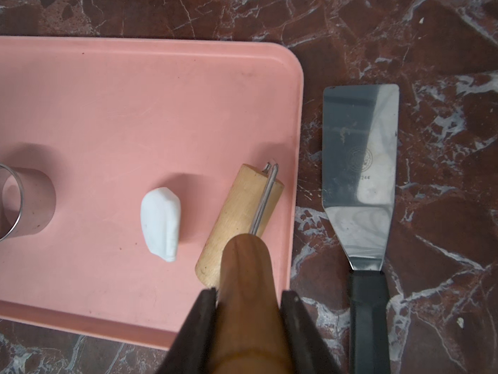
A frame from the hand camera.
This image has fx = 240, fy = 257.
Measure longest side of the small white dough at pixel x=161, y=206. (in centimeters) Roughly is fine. 6 centimeters
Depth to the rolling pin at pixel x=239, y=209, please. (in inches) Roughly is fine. 7 inches
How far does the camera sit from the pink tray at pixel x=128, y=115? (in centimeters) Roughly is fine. 25 centimeters
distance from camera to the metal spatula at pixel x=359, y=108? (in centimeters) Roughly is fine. 21 centimeters
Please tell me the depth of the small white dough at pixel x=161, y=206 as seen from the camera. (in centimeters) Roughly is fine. 22 centimeters
